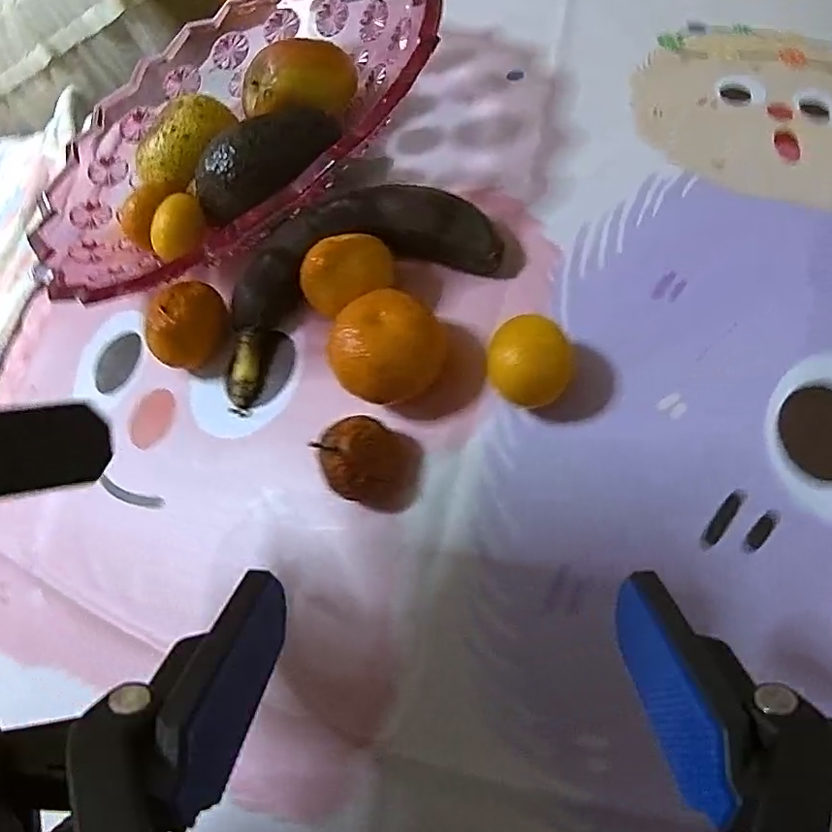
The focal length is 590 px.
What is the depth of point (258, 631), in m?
0.10
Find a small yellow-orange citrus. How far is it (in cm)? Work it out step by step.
Location: (528, 358)
Edge pixels: (496, 328), (563, 394)
Size in pixels = √((563 - 496)² + (394 - 328)²) = 94 px
Physical size ≈ 3.4 cm
Depth = focal length × physical size / size in pixels = 590 × 3.4 / 94 = 21.3 cm
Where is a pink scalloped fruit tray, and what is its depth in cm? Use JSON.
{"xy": [390, 9], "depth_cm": 28.8}
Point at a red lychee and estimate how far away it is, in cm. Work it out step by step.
Location: (364, 458)
Edge pixels: (341, 496), (383, 424)
Size in pixels = √((383 - 341)² + (496 - 424)²) = 83 px
Physical size ≈ 3.1 cm
Depth = focal length × physical size / size in pixels = 590 × 3.1 / 83 = 22.0 cm
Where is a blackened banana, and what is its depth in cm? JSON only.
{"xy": [350, 221], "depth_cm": 25.6}
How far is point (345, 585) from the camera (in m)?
0.22
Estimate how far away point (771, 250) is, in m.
0.22
